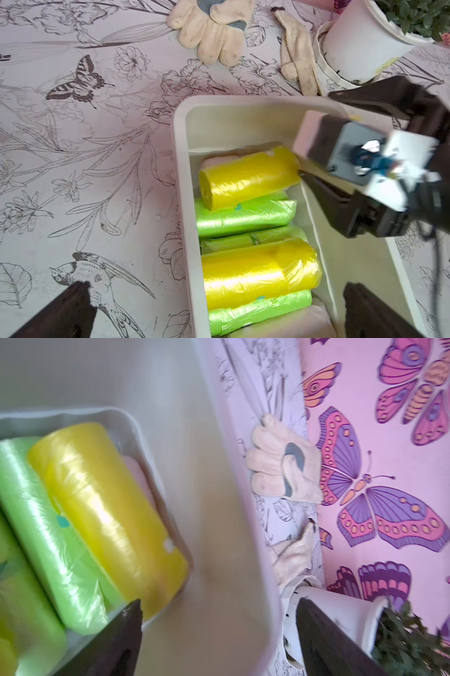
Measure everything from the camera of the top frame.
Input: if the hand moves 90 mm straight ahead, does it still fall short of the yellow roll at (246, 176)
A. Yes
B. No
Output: A
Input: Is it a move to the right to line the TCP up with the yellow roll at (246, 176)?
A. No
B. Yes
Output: B
